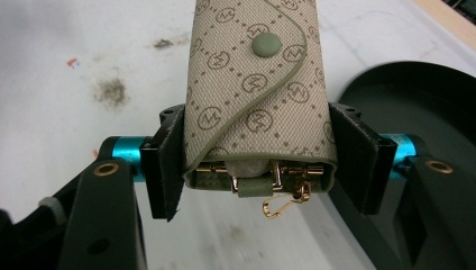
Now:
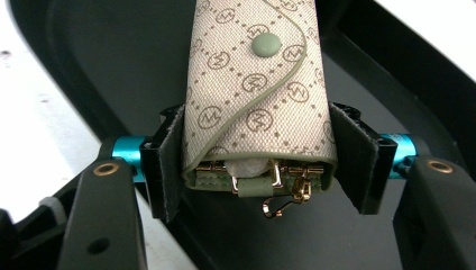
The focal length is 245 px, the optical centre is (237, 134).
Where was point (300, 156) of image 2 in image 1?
moved
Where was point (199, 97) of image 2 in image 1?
moved
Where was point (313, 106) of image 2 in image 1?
moved
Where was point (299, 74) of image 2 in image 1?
moved
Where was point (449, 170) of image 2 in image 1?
on the gripper
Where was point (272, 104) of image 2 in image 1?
moved
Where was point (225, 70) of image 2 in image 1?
moved
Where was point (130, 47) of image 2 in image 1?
[391, 200]
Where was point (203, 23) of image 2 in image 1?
moved
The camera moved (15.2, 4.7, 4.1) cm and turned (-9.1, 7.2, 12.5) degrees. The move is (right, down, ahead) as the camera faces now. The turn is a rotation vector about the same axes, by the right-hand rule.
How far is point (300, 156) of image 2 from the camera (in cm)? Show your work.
Same point in image 1: it moved, so can't triangulate
Depth by eye: about 8.3 cm
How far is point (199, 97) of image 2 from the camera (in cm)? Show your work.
Same point in image 1: it moved, so can't triangulate
Depth by eye: about 9.3 cm
